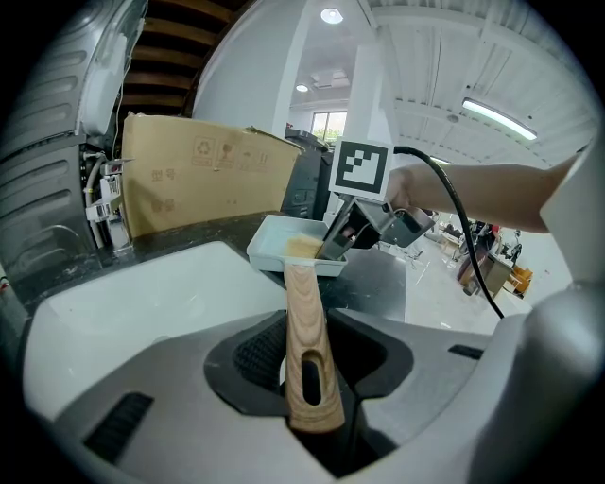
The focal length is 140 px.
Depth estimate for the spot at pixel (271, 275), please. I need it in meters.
0.232 m
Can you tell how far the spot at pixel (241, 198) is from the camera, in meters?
0.434 m
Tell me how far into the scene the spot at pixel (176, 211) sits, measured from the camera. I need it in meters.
0.295 m
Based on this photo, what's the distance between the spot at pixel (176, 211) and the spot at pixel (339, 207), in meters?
0.879 m
